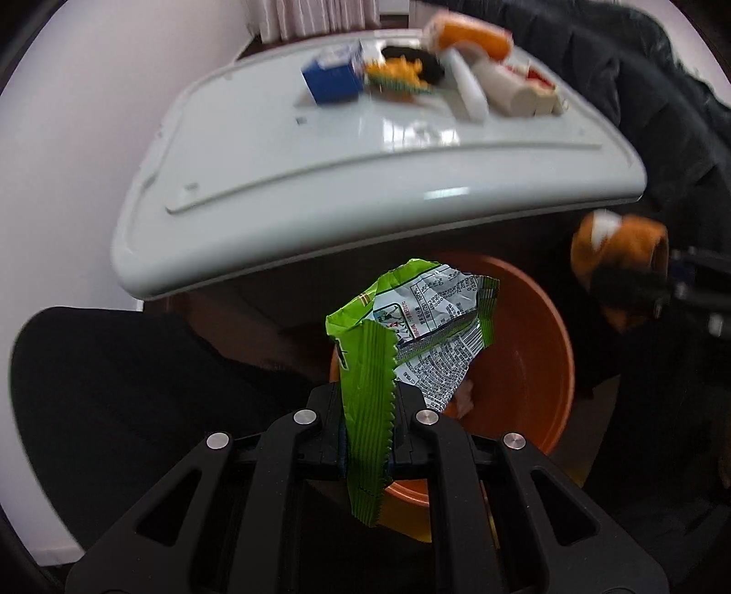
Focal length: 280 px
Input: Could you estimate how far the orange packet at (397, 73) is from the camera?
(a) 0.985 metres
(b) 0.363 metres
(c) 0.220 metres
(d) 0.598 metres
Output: c
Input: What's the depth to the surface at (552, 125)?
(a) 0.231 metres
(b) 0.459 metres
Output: a
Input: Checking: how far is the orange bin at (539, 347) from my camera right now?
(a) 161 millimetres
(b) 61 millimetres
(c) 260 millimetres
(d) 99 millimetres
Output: c
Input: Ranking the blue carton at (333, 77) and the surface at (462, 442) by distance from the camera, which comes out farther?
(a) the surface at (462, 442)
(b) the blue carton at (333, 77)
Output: b
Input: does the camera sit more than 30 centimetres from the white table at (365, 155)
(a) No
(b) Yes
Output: a
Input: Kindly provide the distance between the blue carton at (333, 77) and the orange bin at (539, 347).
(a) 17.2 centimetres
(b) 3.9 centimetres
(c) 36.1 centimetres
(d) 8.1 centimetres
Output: c
